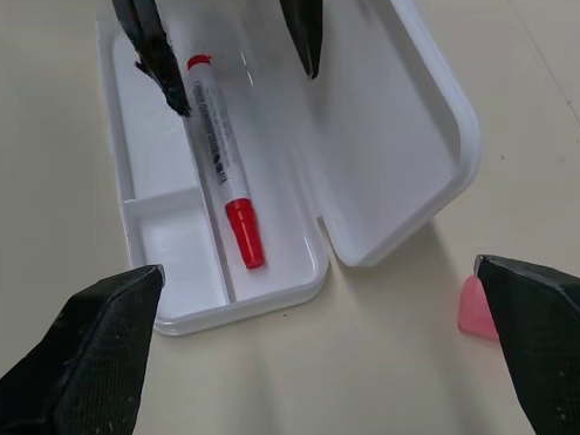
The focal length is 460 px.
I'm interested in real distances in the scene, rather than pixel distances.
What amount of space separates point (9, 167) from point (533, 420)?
244 mm

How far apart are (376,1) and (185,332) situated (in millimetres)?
152

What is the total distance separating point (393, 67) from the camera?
0.166 metres

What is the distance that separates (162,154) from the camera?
23.5 cm

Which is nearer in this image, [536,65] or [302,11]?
[302,11]

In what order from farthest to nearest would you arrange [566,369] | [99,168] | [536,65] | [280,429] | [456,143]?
[536,65]
[99,168]
[280,429]
[456,143]
[566,369]

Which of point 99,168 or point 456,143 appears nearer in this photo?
point 456,143

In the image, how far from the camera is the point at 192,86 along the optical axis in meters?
0.251

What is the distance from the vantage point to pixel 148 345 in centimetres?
9.2

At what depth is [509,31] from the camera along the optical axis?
0.307m

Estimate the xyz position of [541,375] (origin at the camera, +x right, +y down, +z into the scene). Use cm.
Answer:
(4.3, 2.7, 7.9)

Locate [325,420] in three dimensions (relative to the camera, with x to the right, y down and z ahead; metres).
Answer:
(0.015, 0.084, 0.190)

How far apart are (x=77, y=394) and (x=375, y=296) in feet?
0.556

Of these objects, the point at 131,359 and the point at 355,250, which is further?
the point at 355,250

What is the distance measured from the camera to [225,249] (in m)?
0.218

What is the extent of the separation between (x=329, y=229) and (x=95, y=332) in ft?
0.496

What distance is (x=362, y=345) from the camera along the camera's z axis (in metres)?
0.205

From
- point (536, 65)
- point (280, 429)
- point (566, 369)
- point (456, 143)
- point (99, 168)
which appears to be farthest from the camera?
point (536, 65)

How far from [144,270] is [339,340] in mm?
129

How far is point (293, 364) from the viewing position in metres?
0.199

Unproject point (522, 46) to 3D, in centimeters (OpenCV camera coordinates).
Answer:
(14.9, -11.0, 30.1)

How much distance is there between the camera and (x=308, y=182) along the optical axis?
0.229 metres

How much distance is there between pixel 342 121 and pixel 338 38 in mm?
34
